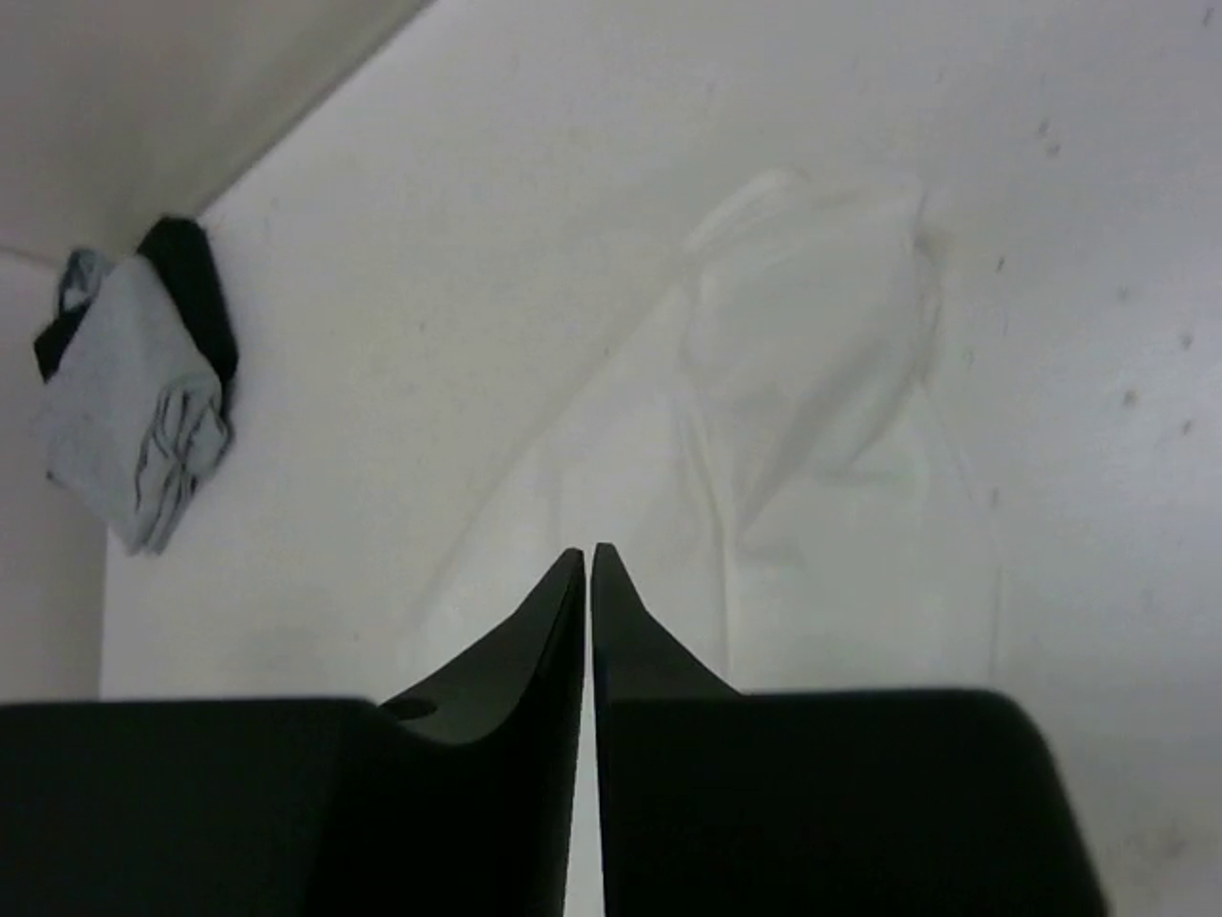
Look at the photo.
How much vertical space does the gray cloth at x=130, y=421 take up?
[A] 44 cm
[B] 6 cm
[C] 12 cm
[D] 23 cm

B

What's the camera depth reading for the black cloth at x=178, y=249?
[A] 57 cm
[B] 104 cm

A

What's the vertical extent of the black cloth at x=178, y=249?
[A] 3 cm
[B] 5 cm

A

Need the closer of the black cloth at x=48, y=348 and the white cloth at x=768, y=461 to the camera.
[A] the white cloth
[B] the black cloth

A

